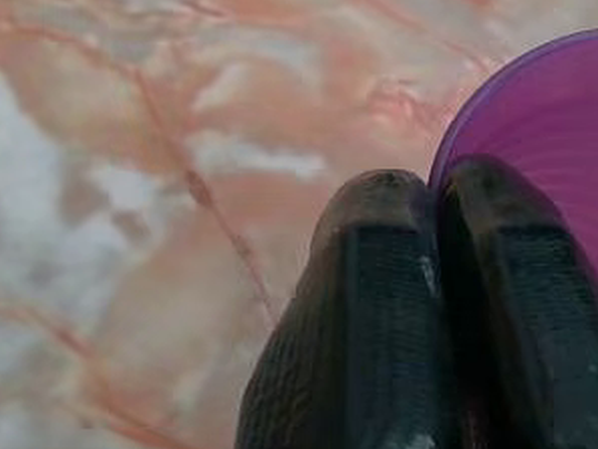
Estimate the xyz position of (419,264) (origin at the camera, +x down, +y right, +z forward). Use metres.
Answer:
(0.003, 0.010, 0.071)

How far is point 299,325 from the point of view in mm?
72

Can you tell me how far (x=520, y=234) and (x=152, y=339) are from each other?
0.140m

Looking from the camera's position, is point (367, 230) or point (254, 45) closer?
point (367, 230)

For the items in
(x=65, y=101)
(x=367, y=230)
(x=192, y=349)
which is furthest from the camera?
(x=65, y=101)

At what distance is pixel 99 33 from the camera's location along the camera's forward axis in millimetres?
244

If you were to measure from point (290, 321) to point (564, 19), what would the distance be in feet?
0.727

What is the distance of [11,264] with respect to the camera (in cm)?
20.5

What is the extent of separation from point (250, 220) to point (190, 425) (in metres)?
0.054

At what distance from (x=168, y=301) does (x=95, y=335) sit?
0.059 feet

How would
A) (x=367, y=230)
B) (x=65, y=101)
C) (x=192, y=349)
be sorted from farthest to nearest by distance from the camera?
(x=65, y=101) → (x=192, y=349) → (x=367, y=230)

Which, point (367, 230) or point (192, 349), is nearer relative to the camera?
point (367, 230)

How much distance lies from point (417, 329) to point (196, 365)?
0.447 ft

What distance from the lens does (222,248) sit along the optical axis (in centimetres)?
21.1

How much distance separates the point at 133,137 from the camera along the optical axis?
22.6 cm

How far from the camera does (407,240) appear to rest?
0.239ft

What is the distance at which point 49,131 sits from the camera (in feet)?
0.738

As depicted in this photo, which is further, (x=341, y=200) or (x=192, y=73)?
(x=192, y=73)

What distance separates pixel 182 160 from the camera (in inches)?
8.80

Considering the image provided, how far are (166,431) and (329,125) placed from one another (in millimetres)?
94

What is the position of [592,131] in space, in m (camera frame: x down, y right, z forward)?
(-0.014, 0.046, 0.125)

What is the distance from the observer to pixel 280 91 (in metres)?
0.238

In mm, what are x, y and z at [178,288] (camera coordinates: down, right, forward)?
(15, -29, 205)
